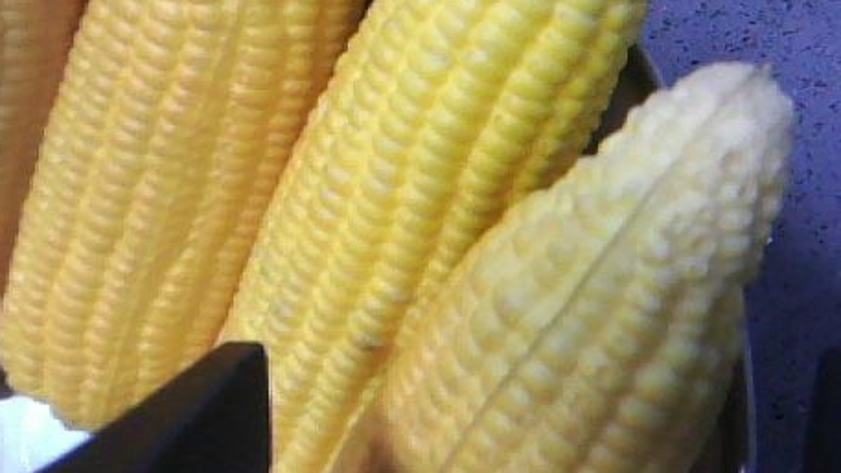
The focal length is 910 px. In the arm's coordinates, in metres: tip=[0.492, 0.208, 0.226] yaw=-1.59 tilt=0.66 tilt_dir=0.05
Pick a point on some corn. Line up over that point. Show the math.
Corn: at (567, 380)
Where the gripper would land: (550, 414)
Offset right in the image ≈ 0.002 m
Offset up in the image ≈ 0.003 m
Image right, in the arm's axes = (cos(yaw), sin(yaw)) = (cos(-1.59), sin(-1.59)) = (-0.019, -1.000)
Image up, in the arm's axes = (-sin(yaw), cos(yaw)) = (1.000, -0.019)
Move = offset right × image right + offset up × image up = 0.002 × (-0.019, -1.000) + 0.003 × (1.000, -0.019) = (0.003, -0.002) m
Goal = tip + move = (0.492, 0.208) + (0.003, -0.002) = (0.495, 0.206) m
Length of the move = √(0.003² + (-0.002)²) = 0.004 m
Lined up before moving (within 0.02 m)? 0.004 < 0.02, so yes
